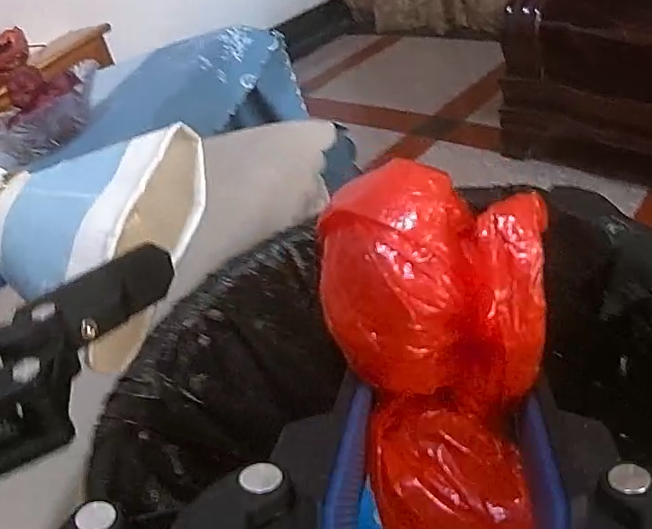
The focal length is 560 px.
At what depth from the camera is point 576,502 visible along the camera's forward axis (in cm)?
6.9

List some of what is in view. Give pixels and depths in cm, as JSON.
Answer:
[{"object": "crumpled red plastic bag", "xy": [436, 301], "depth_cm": 10.1}]

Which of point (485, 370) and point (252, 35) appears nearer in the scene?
point (485, 370)

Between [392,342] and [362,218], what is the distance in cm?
2.4

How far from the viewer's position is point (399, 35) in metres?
2.27

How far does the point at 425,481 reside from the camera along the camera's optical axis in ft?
0.34

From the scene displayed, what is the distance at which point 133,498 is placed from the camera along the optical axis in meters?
0.26

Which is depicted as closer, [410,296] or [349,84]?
[410,296]

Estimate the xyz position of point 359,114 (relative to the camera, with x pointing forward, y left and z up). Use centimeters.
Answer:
(173.9, -9.9, 48.3)

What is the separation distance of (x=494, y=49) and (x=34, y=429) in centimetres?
205.5

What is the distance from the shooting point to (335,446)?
0.09 metres

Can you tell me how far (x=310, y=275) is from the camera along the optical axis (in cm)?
36.8

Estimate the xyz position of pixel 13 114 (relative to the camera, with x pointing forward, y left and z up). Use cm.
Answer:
(85.8, 57.9, 25.5)

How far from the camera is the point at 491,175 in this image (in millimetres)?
1257

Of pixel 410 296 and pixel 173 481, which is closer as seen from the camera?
pixel 410 296

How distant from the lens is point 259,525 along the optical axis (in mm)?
74

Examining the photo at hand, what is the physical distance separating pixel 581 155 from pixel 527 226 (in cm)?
124.5

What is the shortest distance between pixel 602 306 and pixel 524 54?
99.9cm
